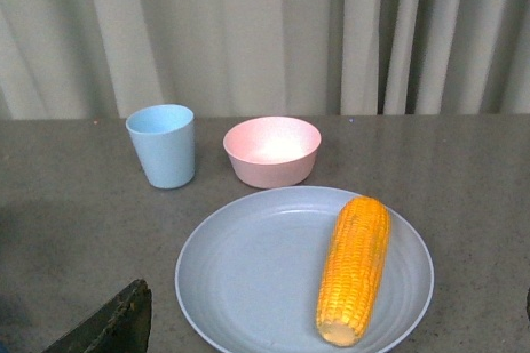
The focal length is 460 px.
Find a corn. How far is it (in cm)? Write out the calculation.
Location: (351, 266)
Edge pixels: (325, 264), (382, 279)
Size in pixels = sqrt((382 - 325)^2 + (279 - 264)^2) = 59 px
Physical size ≈ 4.8 cm
Depth = focal length * physical size / size in pixels = 460 * 4.8 / 59 = 37.4 cm
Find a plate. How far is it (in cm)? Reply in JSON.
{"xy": [243, 273], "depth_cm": 42.4}
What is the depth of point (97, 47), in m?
0.683
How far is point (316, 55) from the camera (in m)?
0.688
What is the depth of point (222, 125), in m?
0.698
